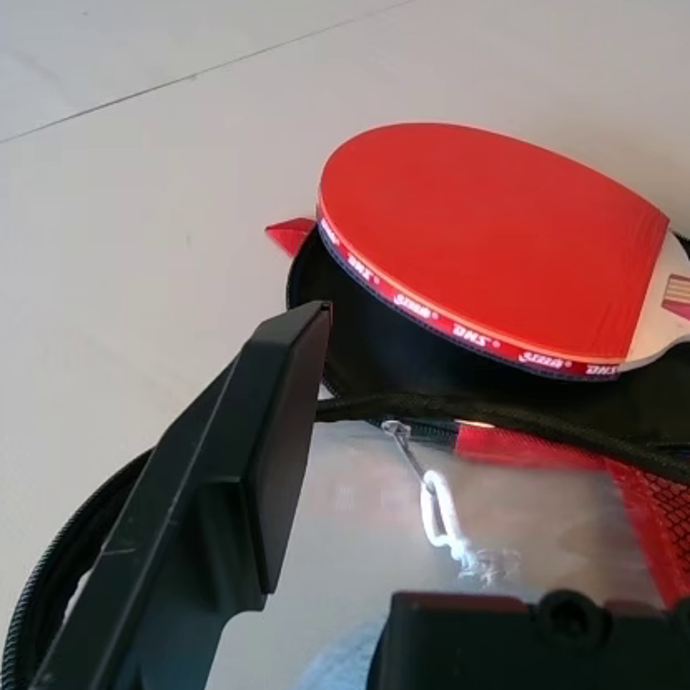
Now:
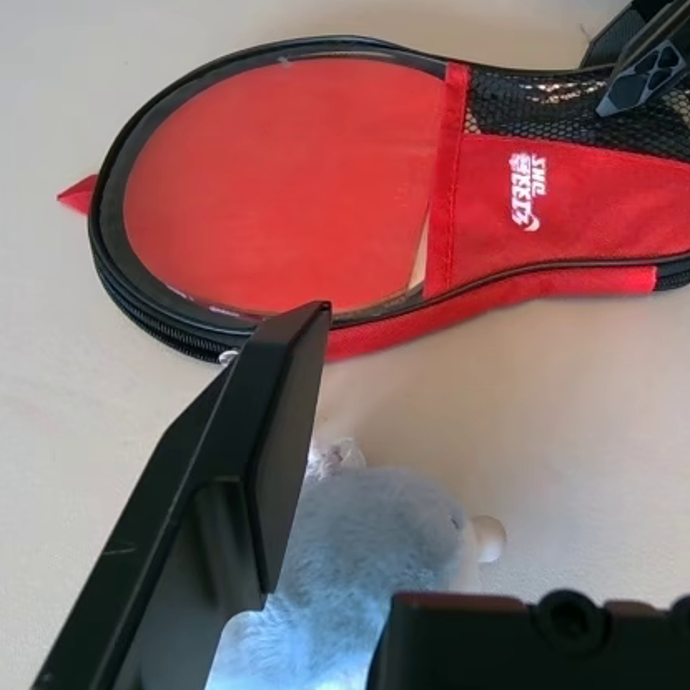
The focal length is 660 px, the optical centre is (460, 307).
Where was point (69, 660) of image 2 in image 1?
on the gripper
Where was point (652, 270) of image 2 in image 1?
out of view
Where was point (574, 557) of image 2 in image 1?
out of view
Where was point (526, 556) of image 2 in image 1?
out of view
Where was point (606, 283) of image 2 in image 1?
out of view
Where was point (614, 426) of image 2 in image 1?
out of view
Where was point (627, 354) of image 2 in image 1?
out of view
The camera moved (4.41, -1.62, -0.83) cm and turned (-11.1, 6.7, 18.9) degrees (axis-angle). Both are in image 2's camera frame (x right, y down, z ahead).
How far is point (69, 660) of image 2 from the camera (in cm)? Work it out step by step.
Match in image 1: it moves with the camera, so can't triangulate
Depth ≈ 5.8 cm
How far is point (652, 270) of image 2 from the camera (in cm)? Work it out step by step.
Match in image 1: out of view, so can't triangulate
Depth ≈ 25.6 cm
